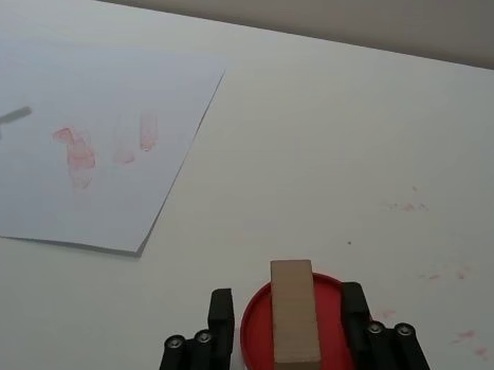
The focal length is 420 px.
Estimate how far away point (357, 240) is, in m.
0.244
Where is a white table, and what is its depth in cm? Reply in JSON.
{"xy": [392, 151], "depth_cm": 29.6}
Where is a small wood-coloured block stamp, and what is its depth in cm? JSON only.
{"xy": [292, 335], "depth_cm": 15.2}
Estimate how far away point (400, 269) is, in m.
0.232
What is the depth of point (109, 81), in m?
0.335
